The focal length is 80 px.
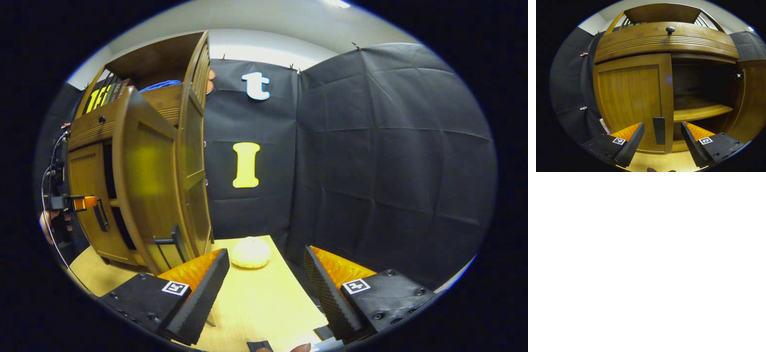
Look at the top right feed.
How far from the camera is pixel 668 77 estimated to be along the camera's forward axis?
0.195 m

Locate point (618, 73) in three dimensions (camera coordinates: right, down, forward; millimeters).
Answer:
(-102, -44, 219)

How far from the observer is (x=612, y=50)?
0.685 ft

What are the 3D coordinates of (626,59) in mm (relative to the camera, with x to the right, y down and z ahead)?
(-75, -89, 207)

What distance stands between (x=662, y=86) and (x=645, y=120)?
138 millimetres

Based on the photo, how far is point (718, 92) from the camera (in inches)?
10.73

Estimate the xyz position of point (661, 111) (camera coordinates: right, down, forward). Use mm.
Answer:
(28, 82, 210)

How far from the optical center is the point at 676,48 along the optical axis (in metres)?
0.175

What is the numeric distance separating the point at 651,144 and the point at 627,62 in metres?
0.368

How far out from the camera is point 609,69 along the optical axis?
218 millimetres

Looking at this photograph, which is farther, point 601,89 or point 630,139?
point 601,89

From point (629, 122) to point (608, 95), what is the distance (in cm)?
12.9

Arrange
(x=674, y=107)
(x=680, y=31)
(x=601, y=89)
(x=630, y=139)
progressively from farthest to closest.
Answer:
(x=674, y=107) > (x=601, y=89) > (x=680, y=31) > (x=630, y=139)

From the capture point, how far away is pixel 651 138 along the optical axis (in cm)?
23.2

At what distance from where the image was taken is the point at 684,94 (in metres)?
0.497

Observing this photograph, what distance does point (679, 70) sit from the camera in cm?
49.5

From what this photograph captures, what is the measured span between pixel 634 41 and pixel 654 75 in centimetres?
14.0

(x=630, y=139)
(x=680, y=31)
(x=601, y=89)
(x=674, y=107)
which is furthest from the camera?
(x=674, y=107)

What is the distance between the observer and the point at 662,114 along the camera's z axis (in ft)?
0.678

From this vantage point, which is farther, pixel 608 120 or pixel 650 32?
pixel 608 120

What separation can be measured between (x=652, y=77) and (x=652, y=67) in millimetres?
32

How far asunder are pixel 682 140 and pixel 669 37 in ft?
1.893

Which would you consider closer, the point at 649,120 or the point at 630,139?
the point at 630,139
